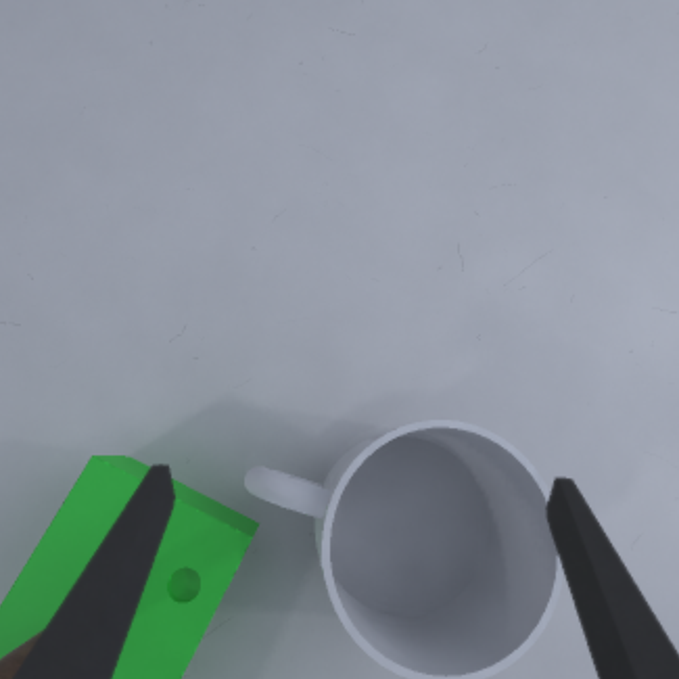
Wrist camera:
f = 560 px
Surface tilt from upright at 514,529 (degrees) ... 0 deg
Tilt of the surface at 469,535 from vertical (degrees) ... 90 deg
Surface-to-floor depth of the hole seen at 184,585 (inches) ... 0.2 inches
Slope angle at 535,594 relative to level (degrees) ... 90 deg
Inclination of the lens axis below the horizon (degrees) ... 77 deg
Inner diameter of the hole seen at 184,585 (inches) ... 0.4 inches
